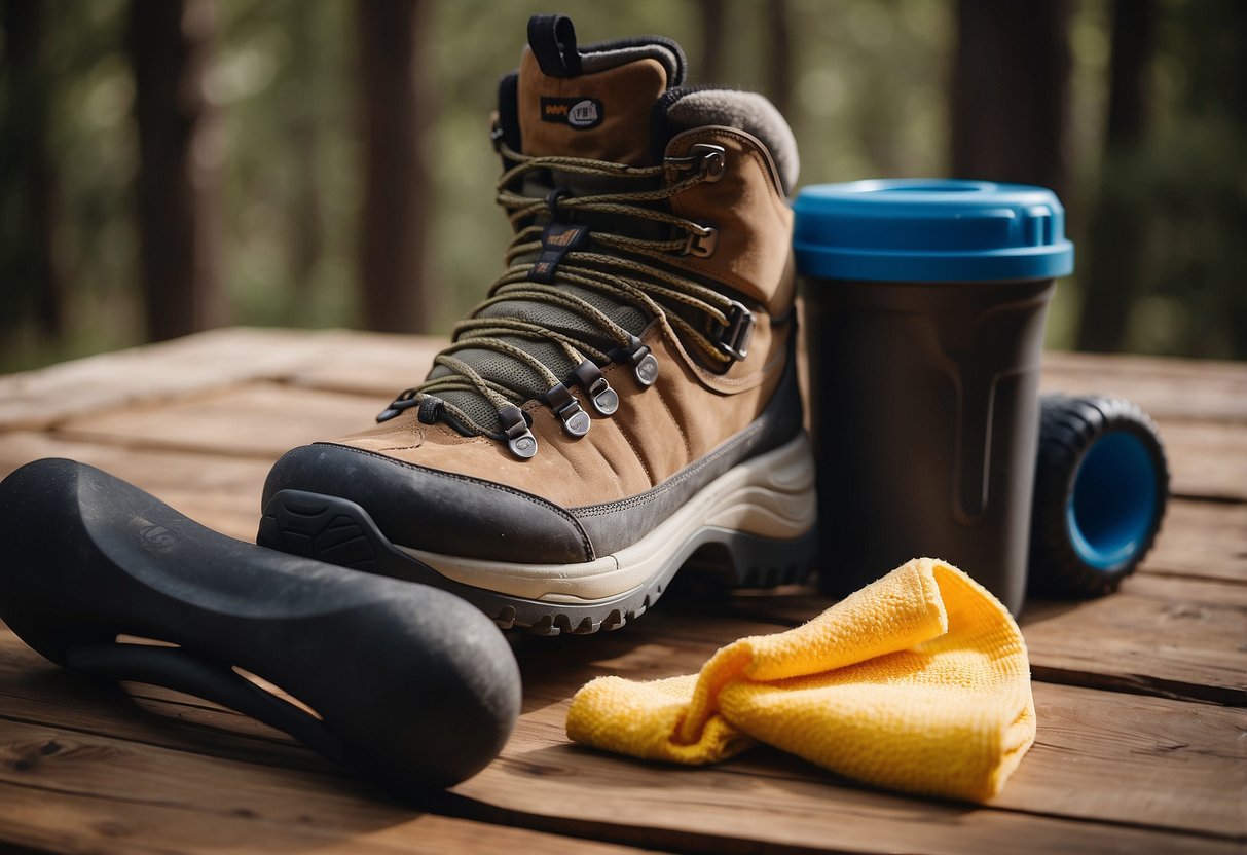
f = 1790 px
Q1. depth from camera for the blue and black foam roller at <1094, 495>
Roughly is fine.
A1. approximately 74 centimetres

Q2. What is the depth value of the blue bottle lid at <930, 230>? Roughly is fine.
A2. approximately 64 centimetres

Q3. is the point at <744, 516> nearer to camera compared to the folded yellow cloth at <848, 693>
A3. nope

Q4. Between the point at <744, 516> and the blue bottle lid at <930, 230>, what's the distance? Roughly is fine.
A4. approximately 13 centimetres

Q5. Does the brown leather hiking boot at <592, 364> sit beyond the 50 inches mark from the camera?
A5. nope

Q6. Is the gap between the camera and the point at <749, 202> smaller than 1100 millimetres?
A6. yep

